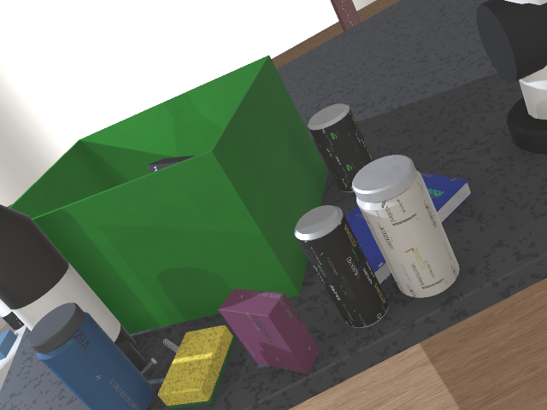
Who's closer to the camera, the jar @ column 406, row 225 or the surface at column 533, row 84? the jar @ column 406, row 225
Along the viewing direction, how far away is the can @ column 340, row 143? 77.6cm
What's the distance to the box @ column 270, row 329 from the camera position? 54.3cm
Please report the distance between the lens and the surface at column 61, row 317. 58.8cm
